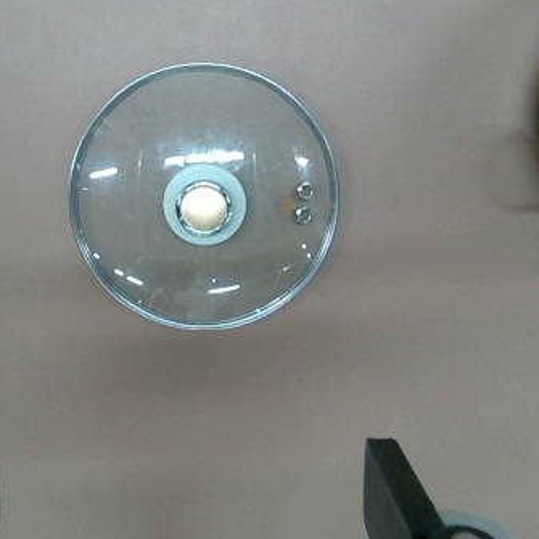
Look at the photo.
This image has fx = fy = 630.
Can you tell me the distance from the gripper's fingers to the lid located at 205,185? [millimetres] 373
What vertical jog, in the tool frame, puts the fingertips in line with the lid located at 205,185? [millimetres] up by 57
